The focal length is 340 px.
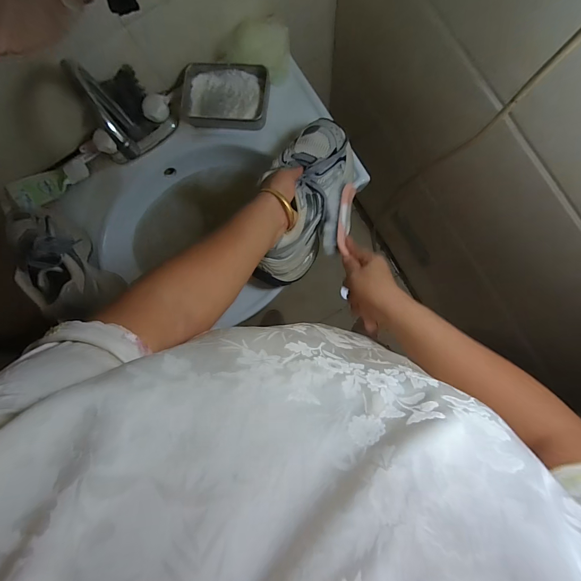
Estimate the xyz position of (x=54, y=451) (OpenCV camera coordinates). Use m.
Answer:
(-0.094, 0.064, 0.136)

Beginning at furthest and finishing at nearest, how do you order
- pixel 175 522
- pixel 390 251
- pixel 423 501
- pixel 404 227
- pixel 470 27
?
pixel 390 251 > pixel 404 227 > pixel 470 27 > pixel 423 501 > pixel 175 522

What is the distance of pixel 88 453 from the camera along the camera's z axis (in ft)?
0.45

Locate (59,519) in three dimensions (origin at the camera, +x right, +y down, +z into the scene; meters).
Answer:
(-0.080, 0.080, 0.119)

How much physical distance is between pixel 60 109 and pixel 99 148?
0.242 feet

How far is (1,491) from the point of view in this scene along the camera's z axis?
12.1 centimetres

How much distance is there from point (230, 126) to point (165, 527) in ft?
2.00

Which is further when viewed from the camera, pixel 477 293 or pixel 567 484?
pixel 477 293

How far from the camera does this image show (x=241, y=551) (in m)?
0.13

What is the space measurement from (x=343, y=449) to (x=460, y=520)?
58mm

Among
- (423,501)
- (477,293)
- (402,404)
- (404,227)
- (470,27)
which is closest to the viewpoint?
(423,501)

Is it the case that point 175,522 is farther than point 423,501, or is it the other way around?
point 423,501

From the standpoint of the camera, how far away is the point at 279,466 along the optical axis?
162mm

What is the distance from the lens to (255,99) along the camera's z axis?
0.58 m

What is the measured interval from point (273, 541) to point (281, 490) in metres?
0.02

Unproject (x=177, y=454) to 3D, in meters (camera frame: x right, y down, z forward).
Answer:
(-0.051, 0.074, 0.153)

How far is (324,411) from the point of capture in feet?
0.65

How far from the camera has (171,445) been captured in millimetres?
155

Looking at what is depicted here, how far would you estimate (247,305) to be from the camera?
564 mm

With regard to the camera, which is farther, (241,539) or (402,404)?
(402,404)

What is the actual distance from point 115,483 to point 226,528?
0.05 meters

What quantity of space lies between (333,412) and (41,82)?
599mm

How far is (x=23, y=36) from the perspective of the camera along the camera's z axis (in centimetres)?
30.2
